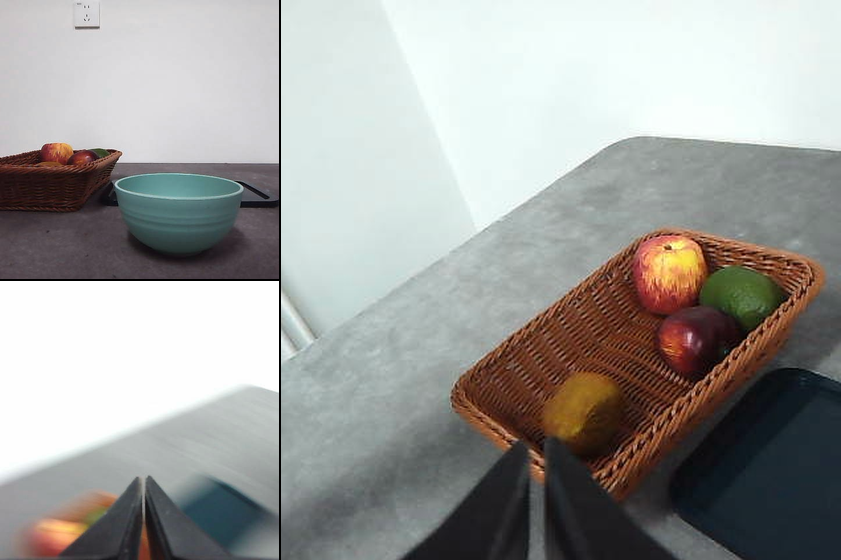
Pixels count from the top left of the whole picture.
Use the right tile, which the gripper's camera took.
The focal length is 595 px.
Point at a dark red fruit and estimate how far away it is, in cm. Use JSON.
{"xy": [696, 339], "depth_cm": 47.2}
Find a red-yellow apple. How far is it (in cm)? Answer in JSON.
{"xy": [669, 271], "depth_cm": 54.1}
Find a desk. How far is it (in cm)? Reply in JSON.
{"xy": [365, 424], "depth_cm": 61.3}
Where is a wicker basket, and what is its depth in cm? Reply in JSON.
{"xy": [536, 359], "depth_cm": 55.6}
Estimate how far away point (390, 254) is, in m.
1.52
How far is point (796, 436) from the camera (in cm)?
44.0
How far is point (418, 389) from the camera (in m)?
0.63
